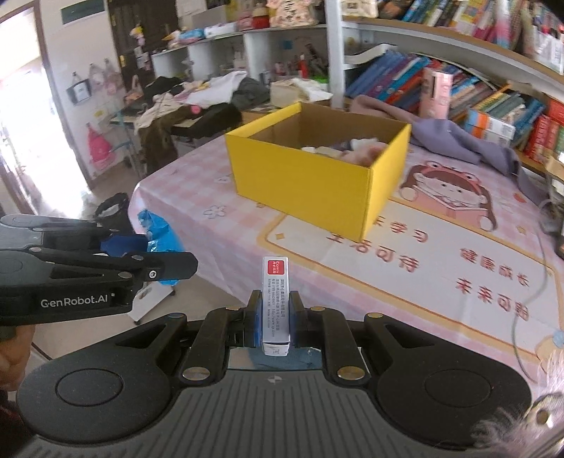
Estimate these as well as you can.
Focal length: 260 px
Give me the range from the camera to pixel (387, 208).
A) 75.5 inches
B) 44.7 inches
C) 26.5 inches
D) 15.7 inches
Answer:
D) 15.7 inches
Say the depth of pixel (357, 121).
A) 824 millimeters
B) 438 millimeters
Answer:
B) 438 millimeters
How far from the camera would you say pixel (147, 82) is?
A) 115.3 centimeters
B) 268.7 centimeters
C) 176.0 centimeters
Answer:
C) 176.0 centimeters
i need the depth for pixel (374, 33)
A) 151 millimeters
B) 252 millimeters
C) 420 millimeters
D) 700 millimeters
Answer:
D) 700 millimeters
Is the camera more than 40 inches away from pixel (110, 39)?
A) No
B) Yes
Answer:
B) Yes
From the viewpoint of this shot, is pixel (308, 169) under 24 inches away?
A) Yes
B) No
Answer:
A) Yes
